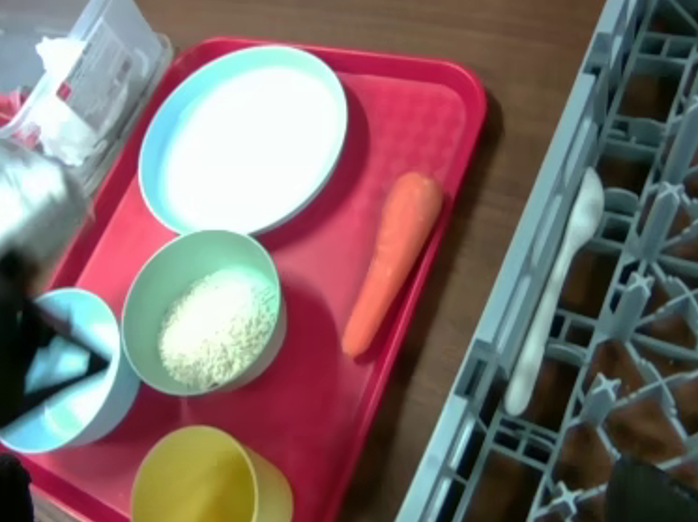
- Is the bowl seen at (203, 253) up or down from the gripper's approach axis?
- For pointing at the bowl seen at (203, 253), the required vertical shift in the gripper frame is down.
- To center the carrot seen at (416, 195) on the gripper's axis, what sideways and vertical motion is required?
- Move the gripper 0.064 m right and 0.055 m down.
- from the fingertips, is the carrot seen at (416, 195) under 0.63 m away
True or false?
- True
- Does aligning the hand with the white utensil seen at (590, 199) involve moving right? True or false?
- True
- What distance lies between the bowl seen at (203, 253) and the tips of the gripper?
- About 0.360 m from the bowl seen at (203, 253).
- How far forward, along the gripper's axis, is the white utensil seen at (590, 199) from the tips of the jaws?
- About 0.270 m along the axis.
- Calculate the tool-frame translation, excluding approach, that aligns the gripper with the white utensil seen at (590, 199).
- Go 0.161 m right and 0.043 m down.
